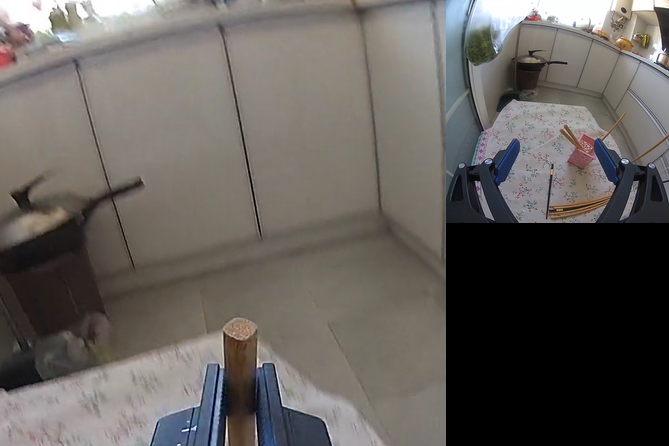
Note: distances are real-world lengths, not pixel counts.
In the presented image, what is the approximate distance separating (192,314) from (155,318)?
0.352ft

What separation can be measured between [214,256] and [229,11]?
28.76 inches

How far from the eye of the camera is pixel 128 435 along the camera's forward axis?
0.503 metres

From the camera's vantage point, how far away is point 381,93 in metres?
1.172

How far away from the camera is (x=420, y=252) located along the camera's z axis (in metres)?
1.197

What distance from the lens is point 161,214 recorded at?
1.306m

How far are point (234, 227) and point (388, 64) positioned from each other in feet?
2.162

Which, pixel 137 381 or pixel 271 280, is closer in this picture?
pixel 137 381

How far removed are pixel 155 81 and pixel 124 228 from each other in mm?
440

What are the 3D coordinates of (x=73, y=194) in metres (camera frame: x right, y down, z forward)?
(-0.384, -0.076, 1.098)

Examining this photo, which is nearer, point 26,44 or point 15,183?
point 15,183

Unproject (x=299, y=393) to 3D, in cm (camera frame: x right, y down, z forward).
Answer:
(9.8, 21.6, 53.2)

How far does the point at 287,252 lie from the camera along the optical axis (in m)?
1.413

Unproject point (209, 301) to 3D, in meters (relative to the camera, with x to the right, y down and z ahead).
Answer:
(-0.039, 0.225, 1.268)

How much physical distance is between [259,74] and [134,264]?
678 millimetres

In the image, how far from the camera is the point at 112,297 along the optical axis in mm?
1372

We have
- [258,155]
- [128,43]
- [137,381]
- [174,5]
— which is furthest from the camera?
[174,5]

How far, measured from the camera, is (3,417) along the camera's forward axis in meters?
0.563

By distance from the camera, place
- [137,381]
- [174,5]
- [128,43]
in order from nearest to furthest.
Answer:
[137,381], [128,43], [174,5]

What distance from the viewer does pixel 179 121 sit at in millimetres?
1211

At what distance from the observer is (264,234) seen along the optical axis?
4.525ft

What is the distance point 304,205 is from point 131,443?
99.7 cm

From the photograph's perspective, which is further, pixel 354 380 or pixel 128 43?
pixel 128 43
